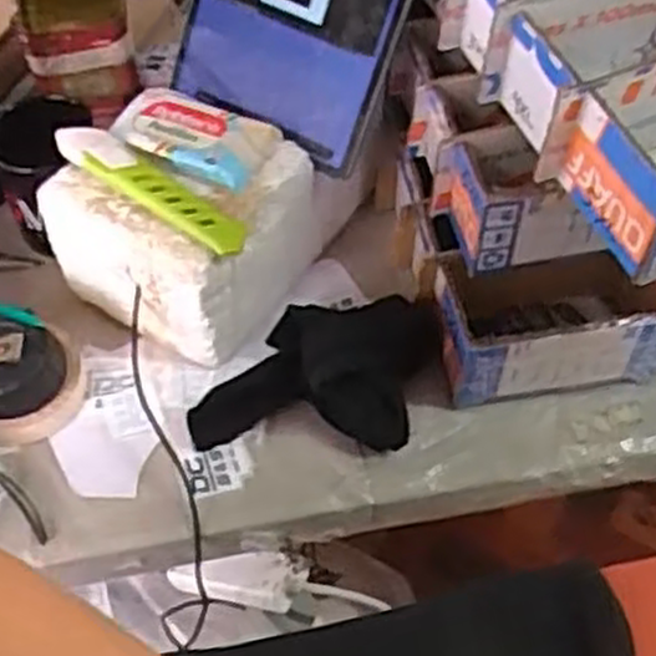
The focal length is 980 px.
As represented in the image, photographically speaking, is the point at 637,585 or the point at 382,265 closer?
the point at 637,585

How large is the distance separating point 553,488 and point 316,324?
20.4cm

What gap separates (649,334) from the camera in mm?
667

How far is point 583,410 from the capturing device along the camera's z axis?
686 millimetres

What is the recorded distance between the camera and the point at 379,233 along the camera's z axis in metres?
0.778

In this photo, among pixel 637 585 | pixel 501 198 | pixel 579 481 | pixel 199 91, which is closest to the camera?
pixel 637 585

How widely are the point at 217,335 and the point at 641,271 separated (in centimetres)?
29.3

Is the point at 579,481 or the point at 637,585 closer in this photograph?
the point at 637,585

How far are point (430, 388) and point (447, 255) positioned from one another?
97 millimetres

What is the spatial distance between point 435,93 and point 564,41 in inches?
3.61

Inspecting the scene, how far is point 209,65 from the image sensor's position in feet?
2.456

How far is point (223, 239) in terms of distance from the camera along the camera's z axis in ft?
2.088

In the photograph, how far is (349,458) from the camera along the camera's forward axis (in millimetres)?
665

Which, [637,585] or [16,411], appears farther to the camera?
[16,411]

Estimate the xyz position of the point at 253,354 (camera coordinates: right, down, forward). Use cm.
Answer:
(-5.4, 1.9, 71.1)

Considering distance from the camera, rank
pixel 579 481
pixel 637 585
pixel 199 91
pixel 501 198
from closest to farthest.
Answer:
pixel 637 585
pixel 501 198
pixel 579 481
pixel 199 91

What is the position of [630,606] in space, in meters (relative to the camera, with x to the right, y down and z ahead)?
(0.147, 0.136, 0.464)

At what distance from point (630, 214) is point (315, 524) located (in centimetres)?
28.6

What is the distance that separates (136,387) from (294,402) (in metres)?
0.114

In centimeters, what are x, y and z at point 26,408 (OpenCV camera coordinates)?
(-20.3, 5.5, 66.6)

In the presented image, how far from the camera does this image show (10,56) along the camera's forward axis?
2.781 feet

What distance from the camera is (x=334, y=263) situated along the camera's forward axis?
76.2cm

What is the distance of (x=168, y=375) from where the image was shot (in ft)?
2.343
